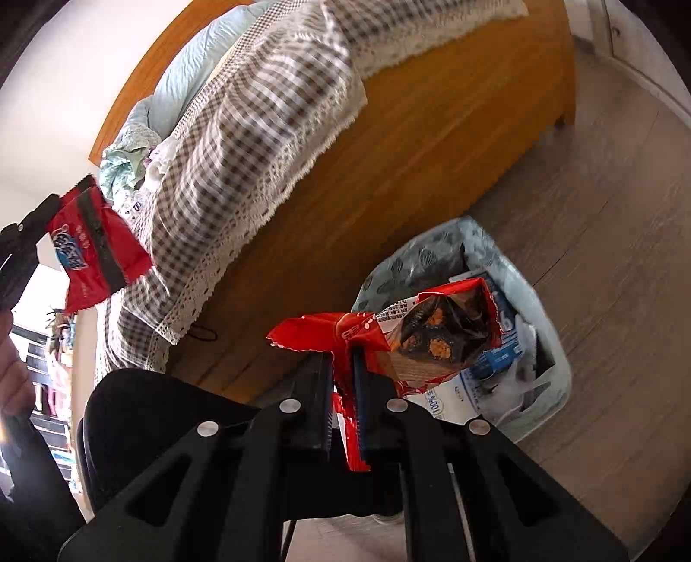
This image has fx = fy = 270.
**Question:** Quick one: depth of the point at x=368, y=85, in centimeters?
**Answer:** 19.6 cm.

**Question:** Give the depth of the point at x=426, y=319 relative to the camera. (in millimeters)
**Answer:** 124 mm.

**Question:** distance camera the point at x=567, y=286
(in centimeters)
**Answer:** 34.2 cm.

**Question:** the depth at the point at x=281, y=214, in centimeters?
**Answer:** 27.2 cm.

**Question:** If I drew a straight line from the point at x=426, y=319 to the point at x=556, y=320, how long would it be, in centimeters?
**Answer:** 39.1 cm.

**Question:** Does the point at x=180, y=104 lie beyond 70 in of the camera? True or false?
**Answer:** False.

